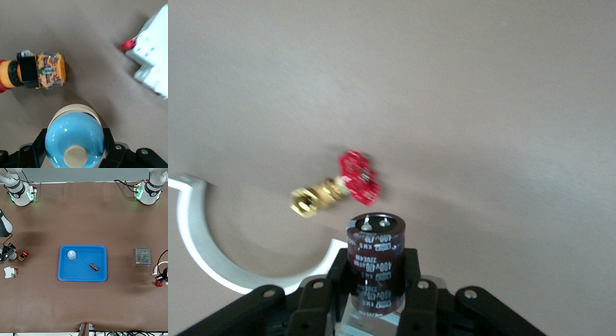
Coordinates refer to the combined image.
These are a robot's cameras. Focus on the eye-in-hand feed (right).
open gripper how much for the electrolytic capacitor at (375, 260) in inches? 1.1 inches
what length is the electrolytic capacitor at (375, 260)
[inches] 2.1 inches
